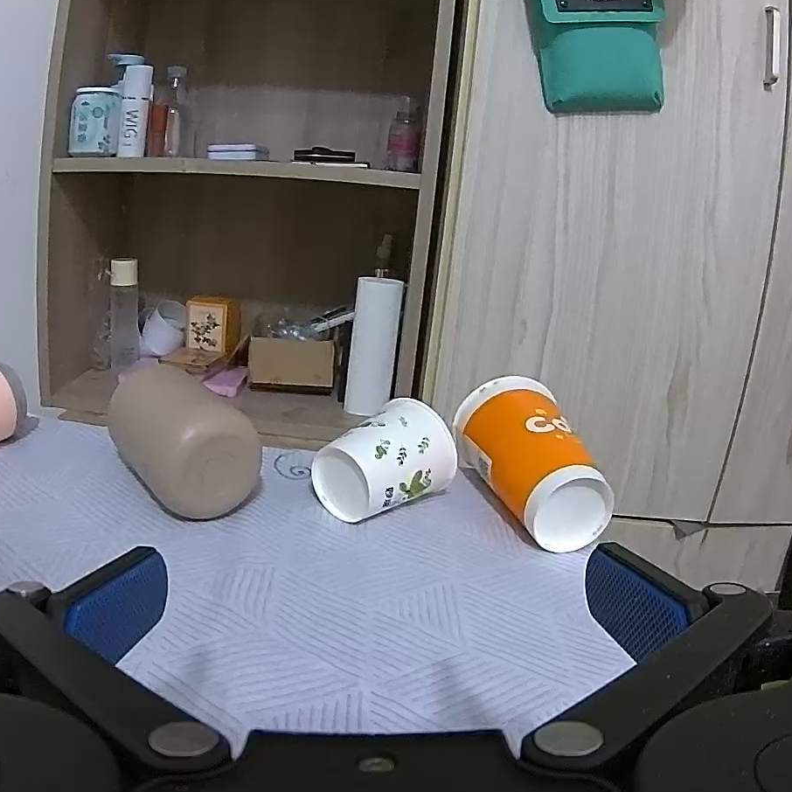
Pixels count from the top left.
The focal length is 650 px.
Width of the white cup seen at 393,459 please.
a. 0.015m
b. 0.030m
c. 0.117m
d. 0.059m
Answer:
d.
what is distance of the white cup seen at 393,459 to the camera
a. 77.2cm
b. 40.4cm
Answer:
b.
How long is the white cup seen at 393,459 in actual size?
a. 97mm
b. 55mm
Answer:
a.
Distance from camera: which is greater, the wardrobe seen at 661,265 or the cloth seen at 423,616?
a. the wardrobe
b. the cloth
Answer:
a.
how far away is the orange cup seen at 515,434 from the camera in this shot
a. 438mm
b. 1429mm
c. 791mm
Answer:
a.
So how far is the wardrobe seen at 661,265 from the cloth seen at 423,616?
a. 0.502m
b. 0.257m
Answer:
a.
